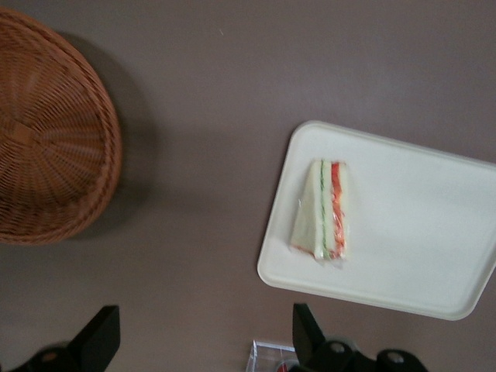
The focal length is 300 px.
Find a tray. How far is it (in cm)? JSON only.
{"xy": [421, 256], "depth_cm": 48.0}
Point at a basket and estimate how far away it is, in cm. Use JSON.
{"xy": [60, 143], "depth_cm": 41.2}
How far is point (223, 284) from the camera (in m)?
0.493
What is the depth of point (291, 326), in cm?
51.7
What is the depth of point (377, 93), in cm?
41.4
